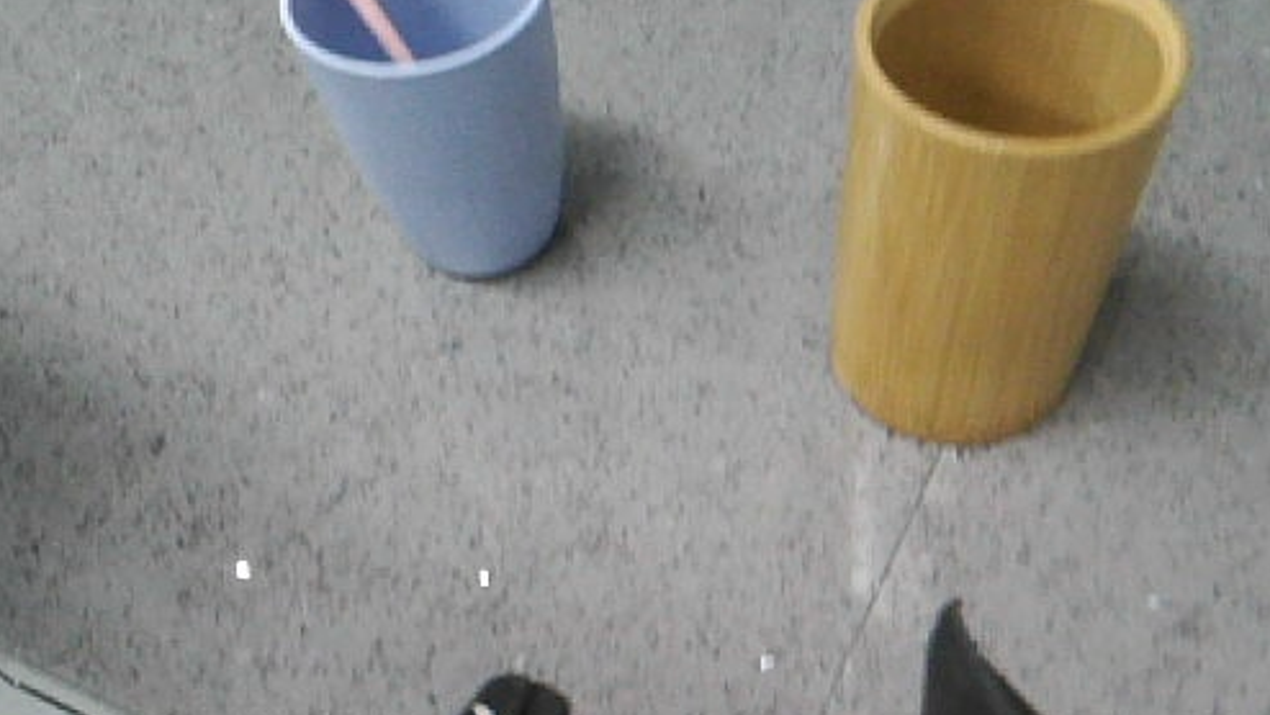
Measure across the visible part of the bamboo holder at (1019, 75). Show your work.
True size ~ 7.6 cm
Opposite edges: (850, 137), (1122, 239)
Apparent size = sqrt((1122 - 850)**2 + (239 - 137)**2) = 290 px
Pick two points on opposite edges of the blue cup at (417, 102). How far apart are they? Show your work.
True size ~ 7.0 cm
Opposite edges: (345, 140), (551, 33)
Apparent size = sqrt((551 - 345)**2 + (140 - 33)**2) = 232 px
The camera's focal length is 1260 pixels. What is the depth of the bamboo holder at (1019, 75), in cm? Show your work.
Depth = focal length * true size / apparent size = 1260 * 7.6 / 290 = 33.0 cm
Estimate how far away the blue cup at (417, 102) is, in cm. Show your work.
Depth = focal length * true size / apparent size = 1260 * 7.0 / 232 = 38.0 cm
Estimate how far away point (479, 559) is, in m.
0.383
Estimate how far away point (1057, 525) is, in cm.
38.3
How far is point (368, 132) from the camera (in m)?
0.377
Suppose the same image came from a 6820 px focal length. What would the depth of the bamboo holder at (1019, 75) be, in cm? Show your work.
Depth = focal length * true size / apparent size = 6820 * 7.6 / 290 = 178.7 cm
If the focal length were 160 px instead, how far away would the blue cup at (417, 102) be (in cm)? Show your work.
Depth = focal length * true size / apparent size = 160 * 7.0 / 232 = 4.8 cm
